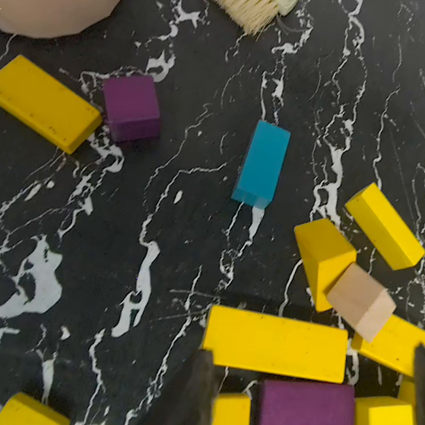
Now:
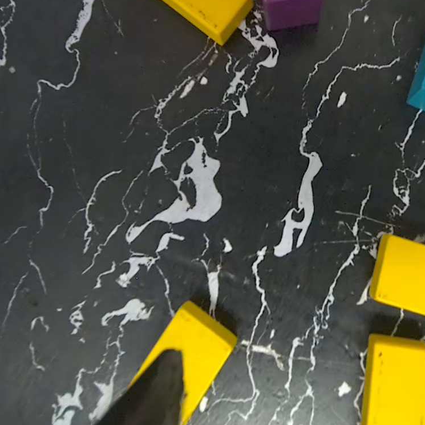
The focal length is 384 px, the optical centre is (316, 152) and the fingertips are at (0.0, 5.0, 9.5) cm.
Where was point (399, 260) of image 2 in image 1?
[220, 325]
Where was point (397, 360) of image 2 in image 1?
[218, 412]
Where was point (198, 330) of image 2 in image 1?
[28, 419]
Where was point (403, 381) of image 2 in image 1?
out of view
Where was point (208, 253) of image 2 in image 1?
[44, 342]
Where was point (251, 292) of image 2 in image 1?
[87, 374]
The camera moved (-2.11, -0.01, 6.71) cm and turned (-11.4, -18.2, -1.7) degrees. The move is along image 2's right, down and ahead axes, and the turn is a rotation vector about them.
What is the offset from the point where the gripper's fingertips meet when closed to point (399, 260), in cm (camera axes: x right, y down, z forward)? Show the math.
Same point in image 1: (220, 325)
Lens distortion: small
Corrected for the turn = (220, 325) rotated by (11.4, 18.2, 1.7) degrees = (343, 235)
Parallax in x = 343 − 399 = -56 px
Pixels from centre = 343 − 316 = 27 px
Depth = (focal length × move right − pixels from centre × move ahead) / parallax = (384 × (-2.11) − 27 × 6.71) / (-56) = (-810.24 − 181.17) / (-56) = -991.41 / (-56) = 17.7 cm
Right of the camera ≈ 3.8 cm
Down from the camera ≈ 4.7 cm
From the fingertips = (right, down, depth) − fingertips = (3.8, 4.7, 17.7) − (0.0, 5.0, 9.5) = (3.8, -0.3, 8.2) cm
Would the fingertips close on that exact spot? no
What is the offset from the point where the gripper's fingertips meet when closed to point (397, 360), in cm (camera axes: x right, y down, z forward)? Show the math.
Same point in image 1: (218, 412)
Lens distortion: small
Corrected for the turn = (218, 412) rotated by (11.4, 18.2, 1.7) degrees = (340, 306)
Parallax in x = 340 − 397 = -57 px
Pixels from centre = 340 − 316 = 24 px
Depth = (focal length × move right − pixels from centre × move ahead) / parallax = (384 × (-2.11) − 24 × 6.71) / (-57) = (-810.24 − 161.04) / (-57) = -971.28 / (-57) = 17.0 cm
Right of the camera ≈ 3.6 cm
Down from the camera ≈ 8.7 cm
From the fingertips = (right, down, depth) − fingertips = (3.6, 8.7, 17.0) − (0.0, 5.0, 9.5) = (3.6, 3.7, 7.5) cm
Would the fingertips close on that exact spot? no
